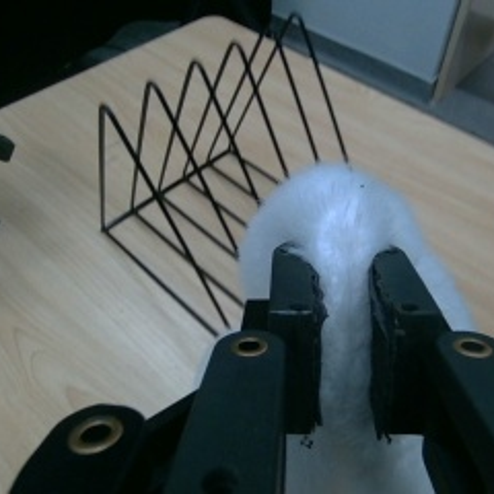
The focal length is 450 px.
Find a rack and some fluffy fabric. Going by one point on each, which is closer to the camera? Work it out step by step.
Rack: pixel (208, 157), depth: about 47.1 cm
Fluffy fabric: pixel (338, 466), depth: about 9.5 cm
Depths: 9.5 < 47.1
Answer: fluffy fabric
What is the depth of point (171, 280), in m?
0.38
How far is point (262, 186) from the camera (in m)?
0.45
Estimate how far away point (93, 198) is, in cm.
43.8
